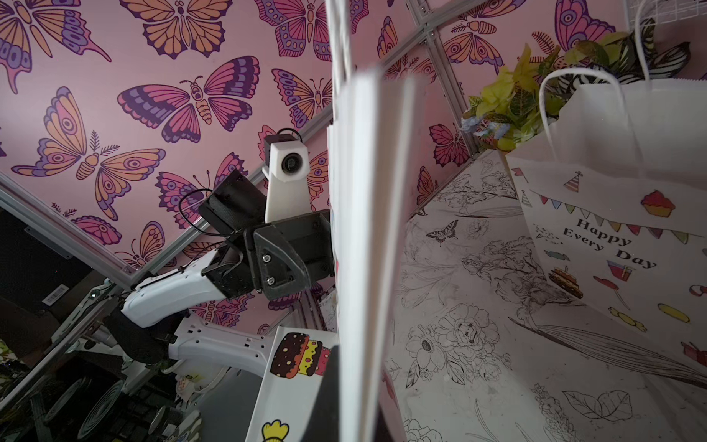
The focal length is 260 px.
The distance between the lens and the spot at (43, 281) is 64.1 centimetres.
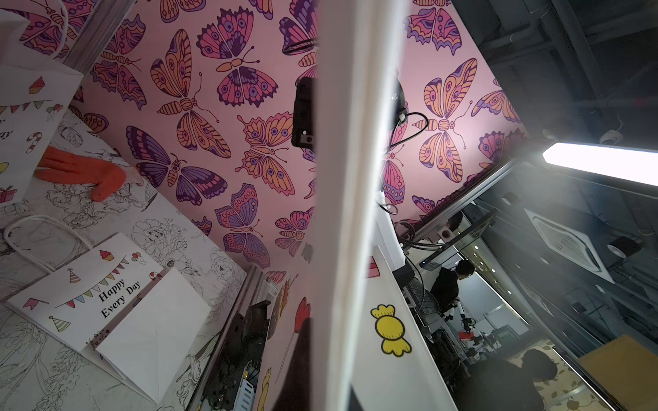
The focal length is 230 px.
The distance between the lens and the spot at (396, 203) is 73.8 centimetres.
